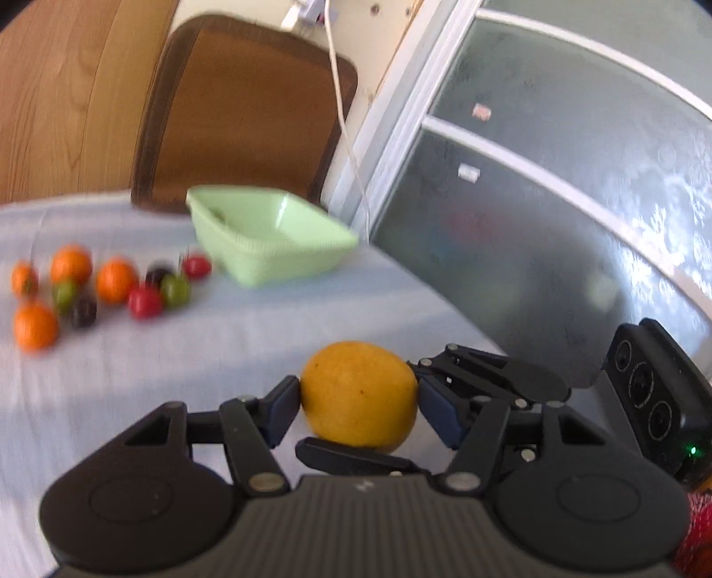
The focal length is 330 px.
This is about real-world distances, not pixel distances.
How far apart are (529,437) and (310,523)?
7.1 centimetres

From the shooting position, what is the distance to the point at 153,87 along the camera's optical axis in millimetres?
310

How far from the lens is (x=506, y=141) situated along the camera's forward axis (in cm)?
47.1

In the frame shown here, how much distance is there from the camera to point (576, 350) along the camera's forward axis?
1.477 feet

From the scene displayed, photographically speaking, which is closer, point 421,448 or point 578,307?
point 421,448

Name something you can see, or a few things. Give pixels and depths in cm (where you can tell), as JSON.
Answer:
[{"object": "white-clothed table", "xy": [222, 355], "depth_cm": 23.1}, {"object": "frosted glass door", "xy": [556, 200]}, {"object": "light green basket", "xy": [272, 235], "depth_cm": 44.1}, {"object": "white cable", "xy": [340, 110]}, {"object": "large yellow-orange citrus fruit", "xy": [359, 393], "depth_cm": 13.1}]

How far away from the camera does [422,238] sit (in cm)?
61.6

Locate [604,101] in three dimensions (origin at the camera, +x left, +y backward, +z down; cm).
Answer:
(-37.9, -34.3, -32.3)

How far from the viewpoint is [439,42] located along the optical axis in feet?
1.653

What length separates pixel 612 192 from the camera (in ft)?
1.220

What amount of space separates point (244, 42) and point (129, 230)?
1.022 feet

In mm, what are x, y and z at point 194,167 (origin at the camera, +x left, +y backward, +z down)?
(267, -441, -218)

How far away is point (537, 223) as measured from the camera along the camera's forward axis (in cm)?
46.4

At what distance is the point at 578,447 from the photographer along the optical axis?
0.063 metres

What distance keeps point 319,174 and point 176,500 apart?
0.665 metres

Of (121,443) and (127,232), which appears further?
(127,232)

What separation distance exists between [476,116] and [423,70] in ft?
0.560

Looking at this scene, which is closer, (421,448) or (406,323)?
(421,448)
